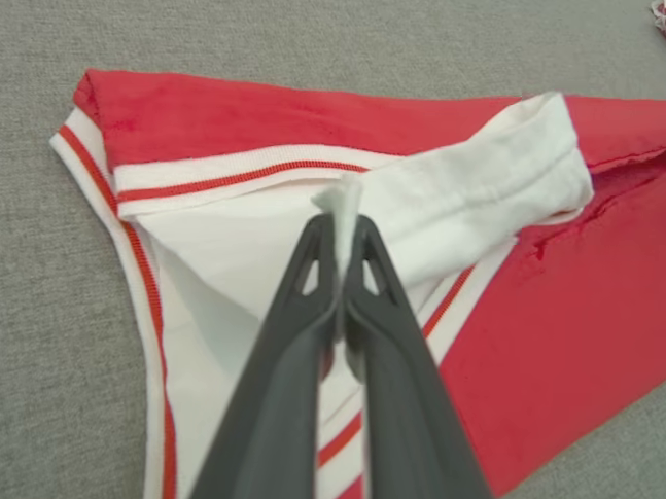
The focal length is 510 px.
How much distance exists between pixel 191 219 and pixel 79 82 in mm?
69

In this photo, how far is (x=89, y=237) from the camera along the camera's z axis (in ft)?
0.513

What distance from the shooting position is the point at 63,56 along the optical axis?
0.594ft

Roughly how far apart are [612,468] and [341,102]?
0.615 feet

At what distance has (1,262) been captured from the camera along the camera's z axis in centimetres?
14.3

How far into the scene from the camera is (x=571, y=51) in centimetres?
34.2

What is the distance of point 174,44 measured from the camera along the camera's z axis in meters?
0.204

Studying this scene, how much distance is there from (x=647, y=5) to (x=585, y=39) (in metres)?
0.196

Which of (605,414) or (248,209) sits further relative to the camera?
(605,414)

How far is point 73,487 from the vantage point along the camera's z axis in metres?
0.131

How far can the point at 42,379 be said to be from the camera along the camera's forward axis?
0.449ft

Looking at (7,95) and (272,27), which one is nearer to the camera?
(7,95)

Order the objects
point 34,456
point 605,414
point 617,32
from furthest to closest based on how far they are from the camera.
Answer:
point 617,32, point 605,414, point 34,456

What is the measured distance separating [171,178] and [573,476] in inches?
7.32

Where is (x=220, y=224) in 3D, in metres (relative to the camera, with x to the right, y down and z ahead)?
(-0.038, -0.009, 0.168)

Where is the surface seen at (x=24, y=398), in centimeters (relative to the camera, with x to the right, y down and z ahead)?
(-8.2, 4.0, 13.3)

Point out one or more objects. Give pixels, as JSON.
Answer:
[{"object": "sleeve", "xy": [479, 180]}]

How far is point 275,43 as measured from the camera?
227 mm
